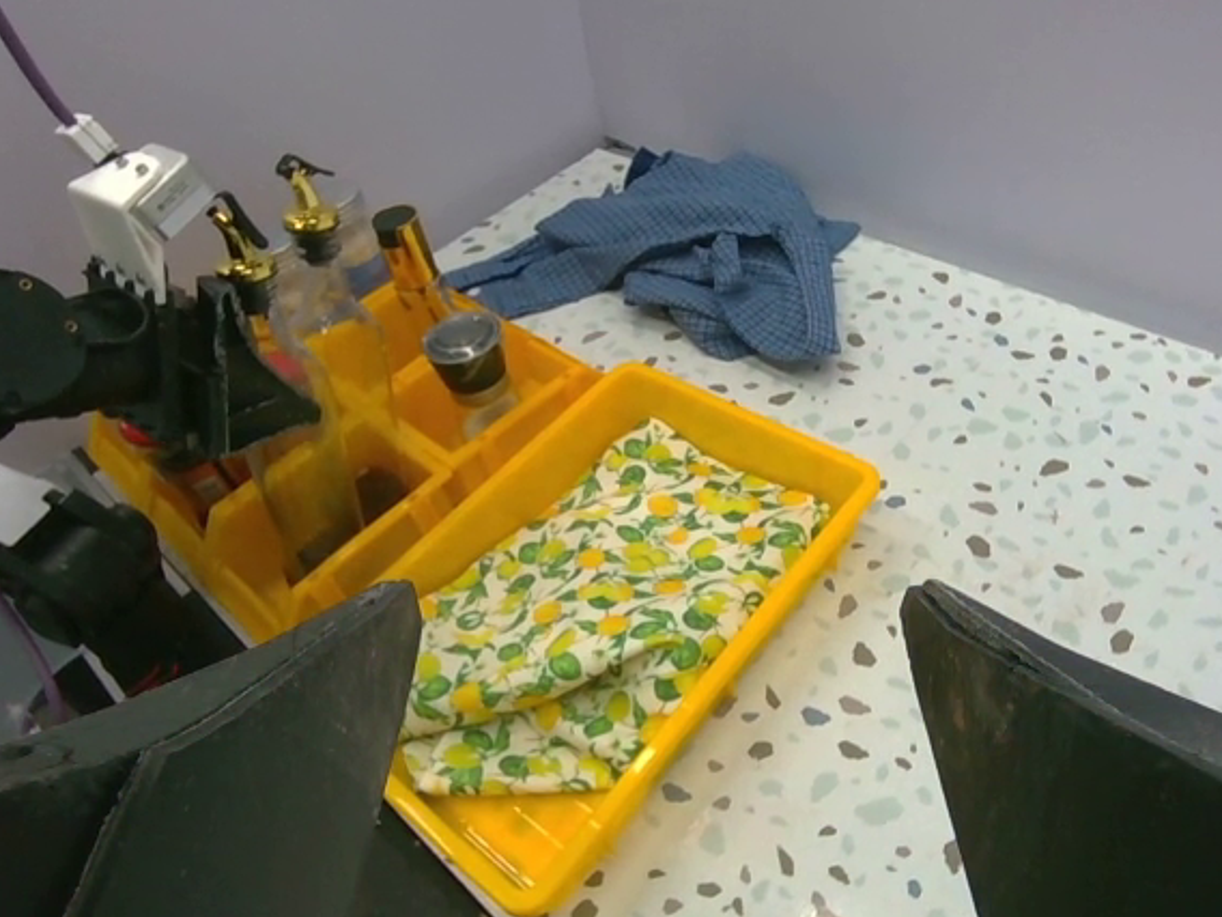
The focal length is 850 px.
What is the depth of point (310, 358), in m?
0.549
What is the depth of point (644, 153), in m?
0.942
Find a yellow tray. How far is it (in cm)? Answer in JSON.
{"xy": [526, 847], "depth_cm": 51.3}
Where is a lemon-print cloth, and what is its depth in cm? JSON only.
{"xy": [569, 642], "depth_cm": 54.1}
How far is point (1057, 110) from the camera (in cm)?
72.1
